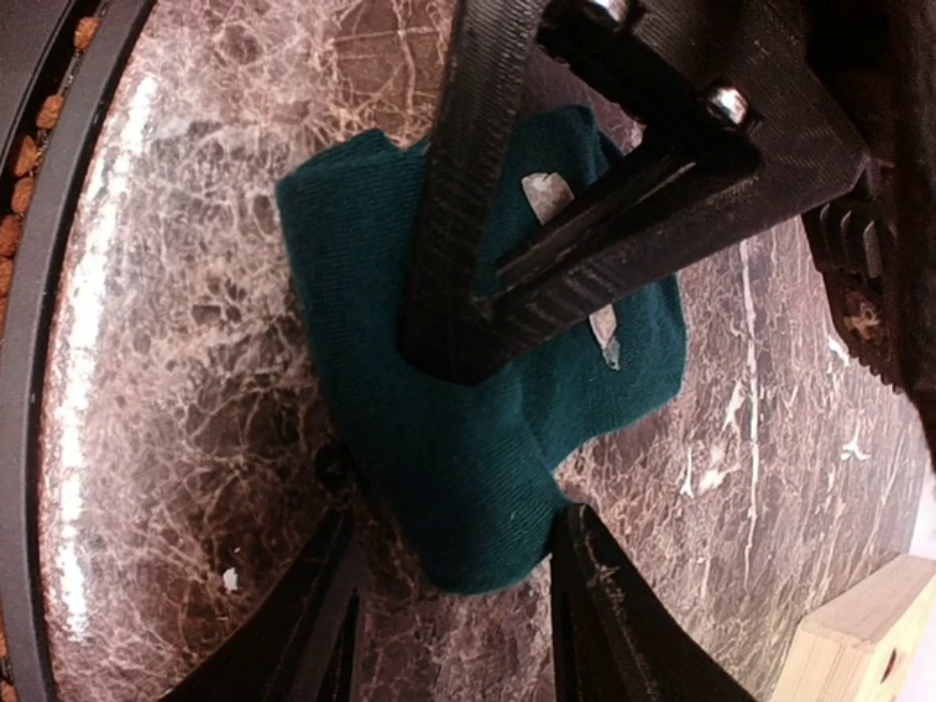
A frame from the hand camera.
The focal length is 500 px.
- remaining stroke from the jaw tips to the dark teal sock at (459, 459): 1.2 cm
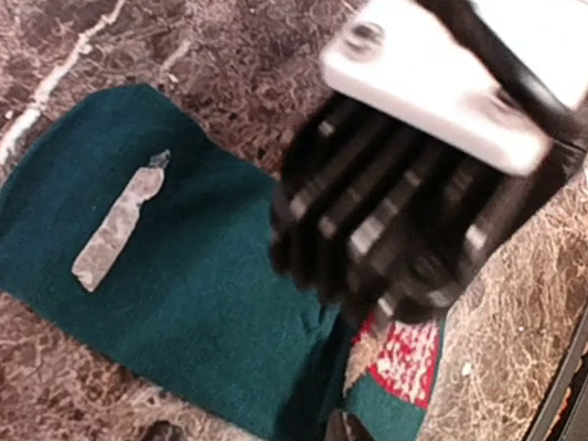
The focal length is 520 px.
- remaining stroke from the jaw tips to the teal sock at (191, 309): 6.3 cm
